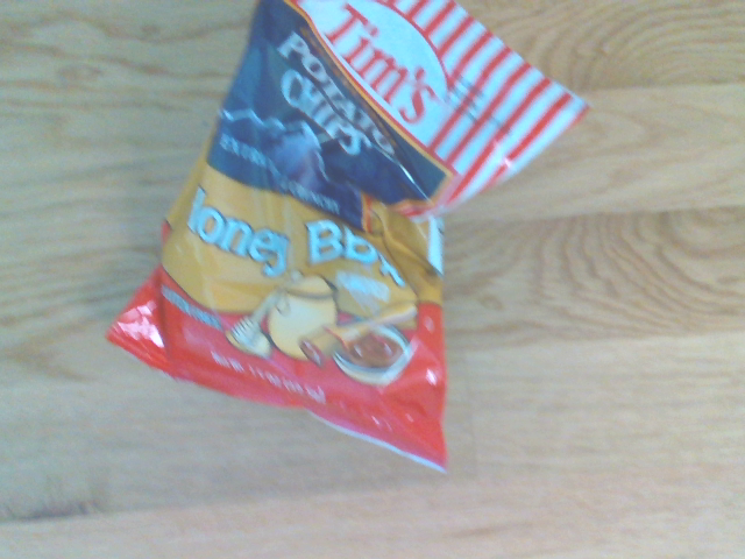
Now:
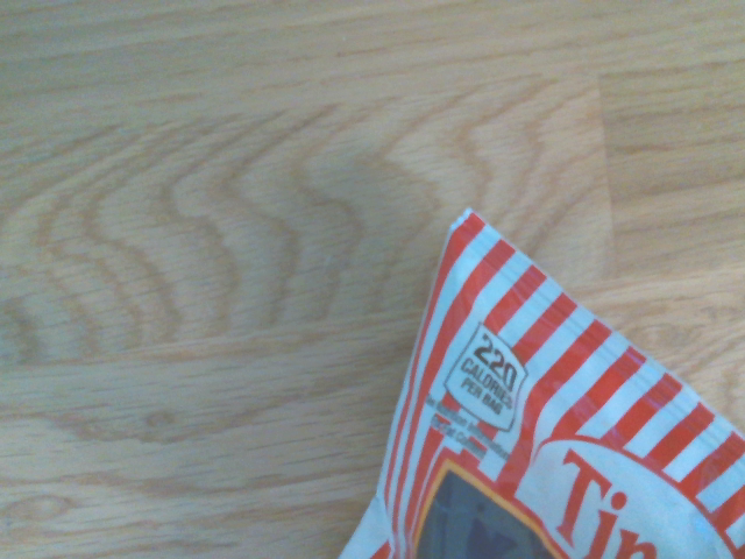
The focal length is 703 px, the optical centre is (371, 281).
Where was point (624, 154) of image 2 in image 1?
out of view
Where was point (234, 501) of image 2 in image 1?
[189, 84]
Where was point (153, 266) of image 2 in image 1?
out of view
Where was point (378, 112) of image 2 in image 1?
out of view
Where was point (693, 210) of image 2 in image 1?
out of view
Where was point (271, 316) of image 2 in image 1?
out of view
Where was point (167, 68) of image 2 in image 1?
out of view
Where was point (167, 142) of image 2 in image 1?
out of view
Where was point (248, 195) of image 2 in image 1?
out of view
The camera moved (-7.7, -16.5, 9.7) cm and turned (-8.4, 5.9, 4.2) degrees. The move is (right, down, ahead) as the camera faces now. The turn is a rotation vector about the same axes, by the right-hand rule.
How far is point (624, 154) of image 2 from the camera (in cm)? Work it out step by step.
Match in image 1: out of view, so can't triangulate
Depth by eye ≈ 17.5 cm
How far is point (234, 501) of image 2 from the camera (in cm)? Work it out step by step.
Match in image 1: (189, 84)
Lens distortion: small
With the camera's turn undone = (189, 84) rotated by (8.4, -5.9, -4.2) degrees = (78, -24)
Parallax in y = -24 - 501 = -525 px
Pixels from centre = -24 - 281 = -305 px
Depth = (focal length × move down - pixels from centre × move ahead) / parallax = (703 × (-16.5) - (-305) × 9.7) / (-525) = (-11599.5 - (-2958.5)) / (-525) = -8641 / (-525) = 16.5 cm
